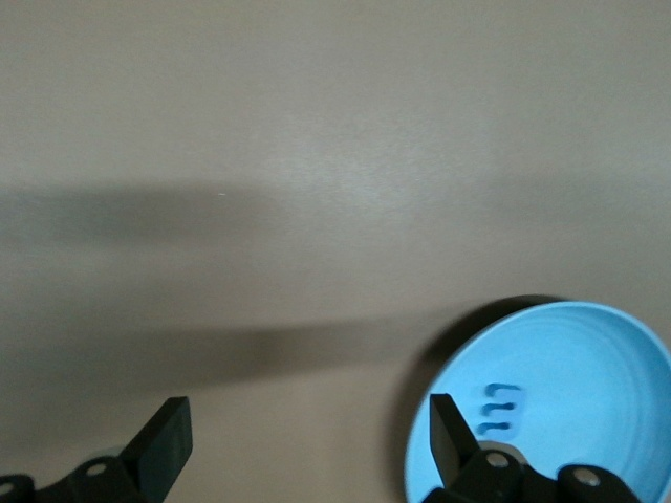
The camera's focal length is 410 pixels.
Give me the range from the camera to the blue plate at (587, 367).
274mm
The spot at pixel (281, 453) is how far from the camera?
249mm
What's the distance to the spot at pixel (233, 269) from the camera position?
230mm
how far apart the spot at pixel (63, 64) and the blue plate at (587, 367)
361mm
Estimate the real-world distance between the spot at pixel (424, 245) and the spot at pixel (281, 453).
155mm
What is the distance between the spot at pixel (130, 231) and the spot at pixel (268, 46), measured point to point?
125mm
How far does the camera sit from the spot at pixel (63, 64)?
202mm
